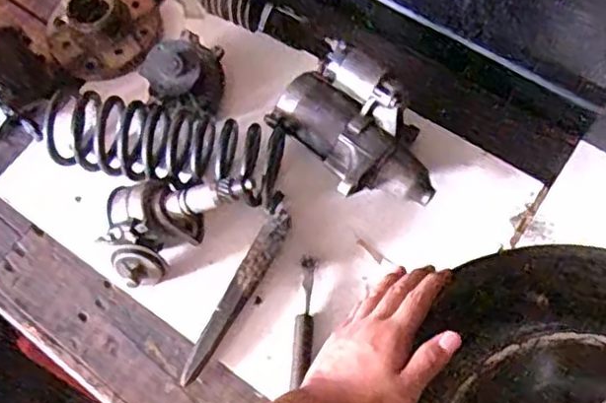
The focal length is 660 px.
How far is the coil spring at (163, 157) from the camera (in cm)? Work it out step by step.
Opposite edges: (42, 119), (279, 170)
Real size ≈ 27.0 cm
Apparent size = sqrt((279 - 42)^2 + (170 - 119)^2) = 242 px
Depth = focal length * real size / apparent size = 660 * 27.0 / 242 = 73.6 cm
